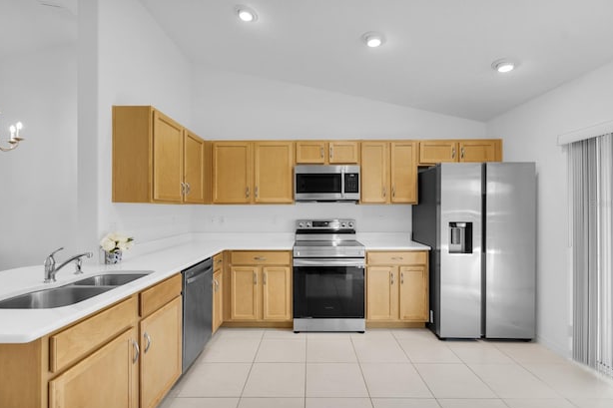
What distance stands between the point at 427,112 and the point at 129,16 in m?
3.43

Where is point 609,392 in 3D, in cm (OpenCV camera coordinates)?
(222, 138, 234)

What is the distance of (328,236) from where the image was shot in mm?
4078

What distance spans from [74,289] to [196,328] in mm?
1074

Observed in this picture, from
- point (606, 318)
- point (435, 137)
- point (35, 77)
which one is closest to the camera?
point (606, 318)

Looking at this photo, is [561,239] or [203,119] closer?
[561,239]

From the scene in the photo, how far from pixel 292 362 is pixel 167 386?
1056 mm

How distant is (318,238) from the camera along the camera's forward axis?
407cm

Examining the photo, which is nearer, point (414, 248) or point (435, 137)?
point (414, 248)

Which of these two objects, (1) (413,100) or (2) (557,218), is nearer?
(2) (557,218)

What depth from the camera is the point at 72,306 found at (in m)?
1.39

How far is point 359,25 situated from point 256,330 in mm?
3192

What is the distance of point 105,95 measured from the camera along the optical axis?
2422mm

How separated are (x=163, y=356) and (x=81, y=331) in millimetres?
864

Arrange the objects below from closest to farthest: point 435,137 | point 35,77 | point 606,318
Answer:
1. point 606,318
2. point 35,77
3. point 435,137

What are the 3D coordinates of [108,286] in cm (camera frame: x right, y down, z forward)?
(-111, 46, 179)

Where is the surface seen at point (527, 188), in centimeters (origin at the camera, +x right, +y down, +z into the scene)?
(221, -16, 319)

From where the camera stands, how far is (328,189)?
377 centimetres

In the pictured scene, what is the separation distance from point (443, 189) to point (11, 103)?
4.44m

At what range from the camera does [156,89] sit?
10.7ft

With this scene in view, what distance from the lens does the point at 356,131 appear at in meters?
4.20

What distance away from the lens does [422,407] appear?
7.18 feet

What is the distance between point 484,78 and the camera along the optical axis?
10.0 feet
